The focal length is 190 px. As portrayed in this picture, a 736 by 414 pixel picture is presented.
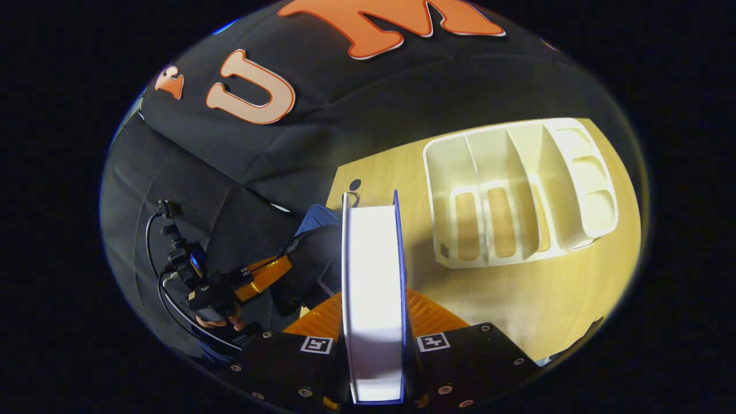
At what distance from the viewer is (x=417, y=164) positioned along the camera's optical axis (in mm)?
574

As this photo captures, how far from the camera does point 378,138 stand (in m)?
0.583

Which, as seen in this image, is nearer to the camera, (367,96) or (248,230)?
(367,96)

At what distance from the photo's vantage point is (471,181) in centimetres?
39.3

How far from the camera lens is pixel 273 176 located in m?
0.773

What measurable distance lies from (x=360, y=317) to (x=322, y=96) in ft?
1.704

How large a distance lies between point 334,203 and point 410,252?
0.412 metres

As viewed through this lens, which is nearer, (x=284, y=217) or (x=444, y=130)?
(x=444, y=130)

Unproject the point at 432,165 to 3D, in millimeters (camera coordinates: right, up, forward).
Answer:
(126, 105, 344)

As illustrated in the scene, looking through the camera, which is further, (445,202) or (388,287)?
(445,202)

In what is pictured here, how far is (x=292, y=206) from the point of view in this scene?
3.133ft

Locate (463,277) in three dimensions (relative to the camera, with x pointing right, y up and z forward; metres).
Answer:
(0.207, -0.165, 0.344)

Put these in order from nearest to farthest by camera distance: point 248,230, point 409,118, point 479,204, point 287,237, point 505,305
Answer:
point 505,305, point 479,204, point 409,118, point 248,230, point 287,237

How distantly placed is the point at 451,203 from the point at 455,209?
19 millimetres

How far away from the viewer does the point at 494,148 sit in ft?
0.909

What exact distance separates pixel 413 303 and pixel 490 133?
0.328 metres

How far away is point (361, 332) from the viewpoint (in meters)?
0.095

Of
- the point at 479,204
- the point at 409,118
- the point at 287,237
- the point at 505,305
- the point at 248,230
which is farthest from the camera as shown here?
the point at 287,237

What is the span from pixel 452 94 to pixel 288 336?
0.545 metres

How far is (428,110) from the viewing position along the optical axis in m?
0.417

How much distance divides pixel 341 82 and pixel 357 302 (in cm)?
48.2

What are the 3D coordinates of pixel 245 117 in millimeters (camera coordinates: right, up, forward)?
(-411, 354, 426)

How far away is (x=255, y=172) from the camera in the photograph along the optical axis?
70.9 centimetres
